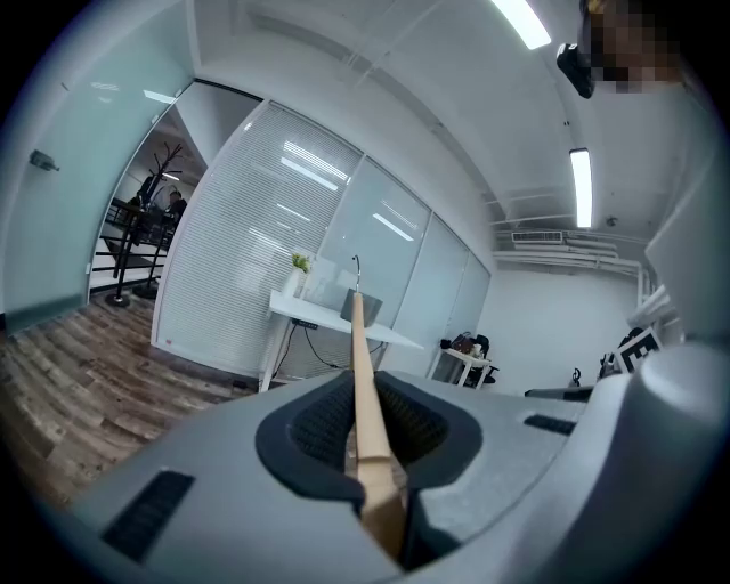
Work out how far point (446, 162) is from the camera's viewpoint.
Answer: approximately 2.19 m
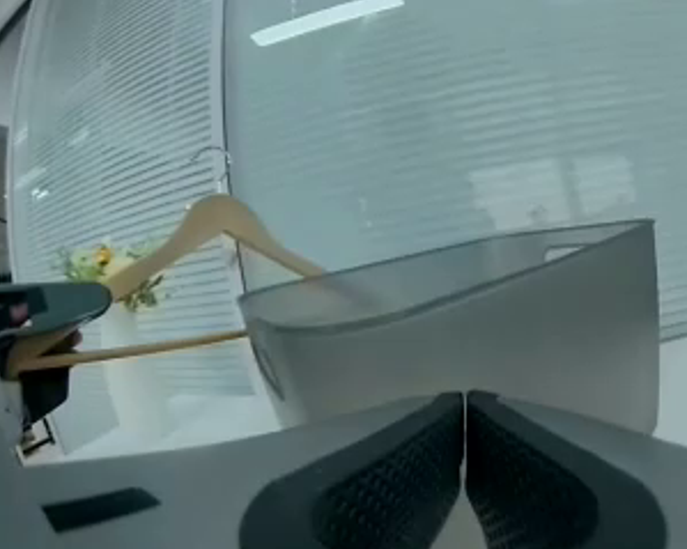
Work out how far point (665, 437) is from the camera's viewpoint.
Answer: approximately 0.25 m
